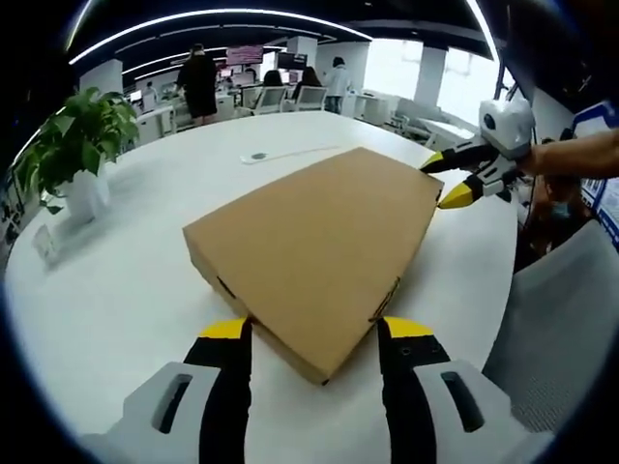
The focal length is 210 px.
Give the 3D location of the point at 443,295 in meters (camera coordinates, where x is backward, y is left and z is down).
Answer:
(-0.220, -0.164, 0.084)

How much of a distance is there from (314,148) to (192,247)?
489 mm

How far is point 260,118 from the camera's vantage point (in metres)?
0.862

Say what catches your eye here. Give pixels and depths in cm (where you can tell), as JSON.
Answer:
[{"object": "potted plant", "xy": [82, 155]}, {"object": "flat brown cardboard shoe box", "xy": [314, 246], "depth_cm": 13.8}, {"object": "round white table", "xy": [116, 290]}]

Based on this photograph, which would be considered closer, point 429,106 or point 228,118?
point 228,118

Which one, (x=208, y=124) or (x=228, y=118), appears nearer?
(x=208, y=124)

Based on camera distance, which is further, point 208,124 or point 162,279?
point 208,124

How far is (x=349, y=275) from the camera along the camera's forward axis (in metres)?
0.123

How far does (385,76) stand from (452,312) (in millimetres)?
5809

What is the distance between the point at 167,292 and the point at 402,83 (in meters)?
5.634

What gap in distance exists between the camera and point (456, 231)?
0.323 m

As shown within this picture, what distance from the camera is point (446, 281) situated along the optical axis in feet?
0.777

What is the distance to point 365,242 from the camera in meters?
0.145

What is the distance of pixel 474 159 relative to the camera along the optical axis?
0.738ft

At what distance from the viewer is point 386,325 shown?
0.326 feet

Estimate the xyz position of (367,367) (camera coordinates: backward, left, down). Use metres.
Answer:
(-0.157, -0.047, 0.129)

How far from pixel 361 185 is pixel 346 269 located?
10.9cm

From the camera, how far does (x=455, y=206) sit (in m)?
0.215
